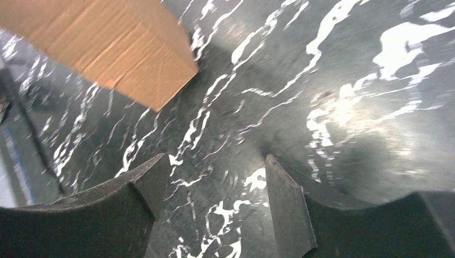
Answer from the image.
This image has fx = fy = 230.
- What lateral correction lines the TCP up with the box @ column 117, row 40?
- left by 7.2 cm
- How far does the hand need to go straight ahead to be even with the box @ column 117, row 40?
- 7.9 cm
